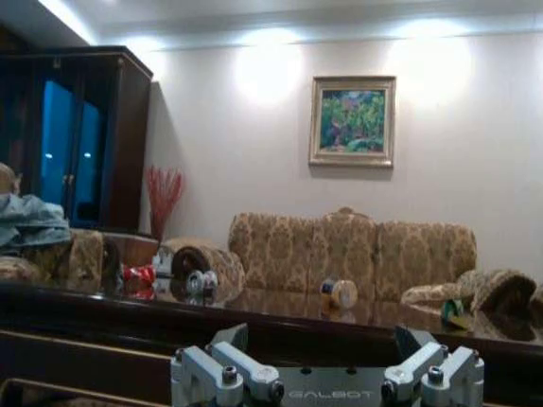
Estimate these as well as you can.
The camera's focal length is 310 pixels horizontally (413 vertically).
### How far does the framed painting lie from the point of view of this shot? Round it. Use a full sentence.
In camera coordinates, the framed painting has a depth of 2.8 meters.

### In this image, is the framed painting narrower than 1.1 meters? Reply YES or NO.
YES

